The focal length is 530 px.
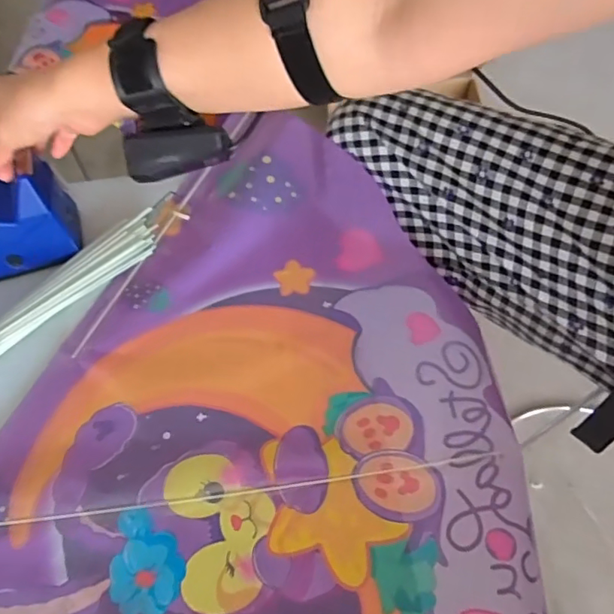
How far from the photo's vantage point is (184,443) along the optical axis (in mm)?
403

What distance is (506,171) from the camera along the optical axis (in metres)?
0.447

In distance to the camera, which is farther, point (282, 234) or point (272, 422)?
point (282, 234)

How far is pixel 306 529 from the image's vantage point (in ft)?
1.224

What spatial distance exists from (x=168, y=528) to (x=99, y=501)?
0.056m

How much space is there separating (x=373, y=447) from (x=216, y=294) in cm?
19.2

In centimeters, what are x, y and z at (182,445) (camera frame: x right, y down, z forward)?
(-9.9, 10.9, 40.2)

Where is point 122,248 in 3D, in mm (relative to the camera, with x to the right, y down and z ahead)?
(-172, -53, 482)

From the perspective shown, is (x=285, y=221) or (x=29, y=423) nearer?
(x=29, y=423)

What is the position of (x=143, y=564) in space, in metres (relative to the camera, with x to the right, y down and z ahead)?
(-0.117, 0.183, 0.359)

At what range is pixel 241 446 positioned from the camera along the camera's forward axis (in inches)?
15.86

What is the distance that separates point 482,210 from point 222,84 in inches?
9.24

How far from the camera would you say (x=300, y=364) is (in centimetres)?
44.3

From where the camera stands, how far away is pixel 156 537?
0.368 metres

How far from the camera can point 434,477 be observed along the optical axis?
1.287 feet

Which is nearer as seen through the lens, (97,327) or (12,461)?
(12,461)

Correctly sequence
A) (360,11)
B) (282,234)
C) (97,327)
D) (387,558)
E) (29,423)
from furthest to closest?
(282,234) > (97,327) > (29,423) > (387,558) > (360,11)

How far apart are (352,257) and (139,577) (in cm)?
31.4

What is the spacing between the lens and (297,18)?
0.283 metres

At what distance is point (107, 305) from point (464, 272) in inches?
12.94

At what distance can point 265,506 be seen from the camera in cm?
37.9

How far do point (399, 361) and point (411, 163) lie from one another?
172 mm

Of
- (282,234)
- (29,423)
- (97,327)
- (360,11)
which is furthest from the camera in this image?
(282,234)
